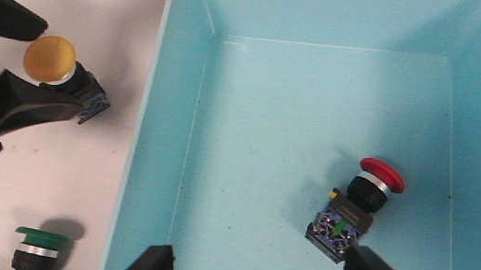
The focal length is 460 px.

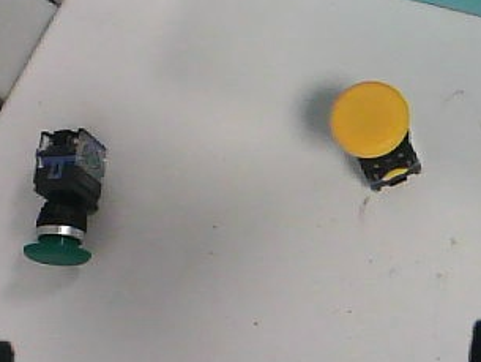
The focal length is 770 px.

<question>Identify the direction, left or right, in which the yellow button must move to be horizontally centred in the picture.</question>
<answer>Left.</answer>
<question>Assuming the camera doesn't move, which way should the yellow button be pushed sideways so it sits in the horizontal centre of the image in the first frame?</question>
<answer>Right.</answer>
